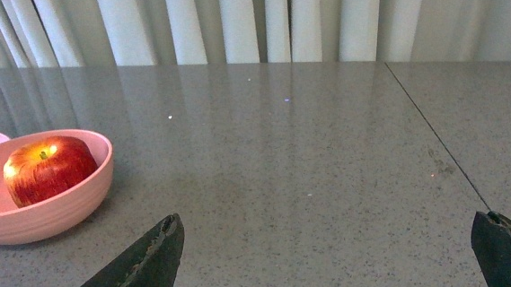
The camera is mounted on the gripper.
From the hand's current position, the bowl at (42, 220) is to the left.
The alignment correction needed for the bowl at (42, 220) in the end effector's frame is 19.0 cm left and 11.3 cm down.
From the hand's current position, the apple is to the left.
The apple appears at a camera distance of 29.3 cm.
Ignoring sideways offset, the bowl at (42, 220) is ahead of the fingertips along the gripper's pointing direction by 12.2 cm.
